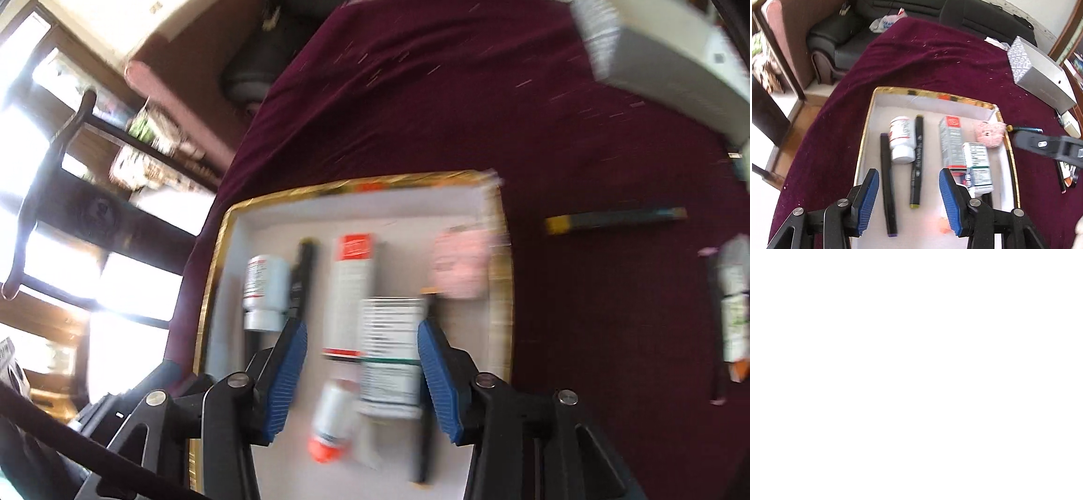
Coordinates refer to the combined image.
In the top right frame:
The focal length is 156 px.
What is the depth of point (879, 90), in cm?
23.7
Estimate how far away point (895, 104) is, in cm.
26.3
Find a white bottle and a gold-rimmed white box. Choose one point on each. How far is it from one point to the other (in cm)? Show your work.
White bottle: pixel (901, 139), depth ≈ 20.2 cm
Gold-rimmed white box: pixel (866, 134), depth ≈ 20.0 cm
Gap in the image plane ≈ 4.7 cm
Depth gap = 20.2 - 20.0 = 0.2 cm
Distance = √(gap in the image plane² + depth gap²) = √(4.7² + 0.2²) = 4.7 cm
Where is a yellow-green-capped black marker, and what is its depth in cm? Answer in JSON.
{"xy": [917, 162], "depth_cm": 21.0}
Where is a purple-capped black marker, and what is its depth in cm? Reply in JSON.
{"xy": [888, 185], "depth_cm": 18.9}
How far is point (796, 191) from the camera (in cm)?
16.6
